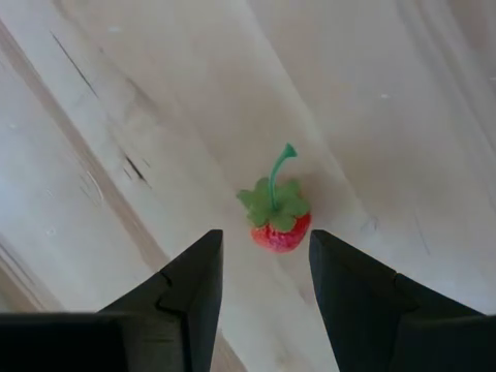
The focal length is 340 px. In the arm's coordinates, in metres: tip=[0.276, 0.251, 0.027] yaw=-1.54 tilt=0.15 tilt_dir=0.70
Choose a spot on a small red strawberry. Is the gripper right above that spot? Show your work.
Small red strawberry: at (278, 219)
Where the gripper would land: (273, 223)
Error right in the image ~ 0.001 m
Error up in the image ~ 0.001 m
Image right, in the arm's axes = (cos(yaw), sin(yaw)) = (cos(-1.54), sin(-1.54)) = (0.031, -1.000)
Image up, in the arm's axes = (-sin(yaw), cos(yaw)) = (1.000, 0.031)
Move = error right * image right + error up * image up = 0.001 * (0.031, -1.000) + 0.001 * (1.000, 0.031) = (0.001, -0.001) m
Target = tip + move = (0.276, 0.251) + (0.001, -0.001) = (0.277, 0.250) m
Length of the move = sqrt(0.001**2 + (-0.001)**2) = 0.001 m
Lined up (within 0.02 m)? 0.001 < 0.02, so yes
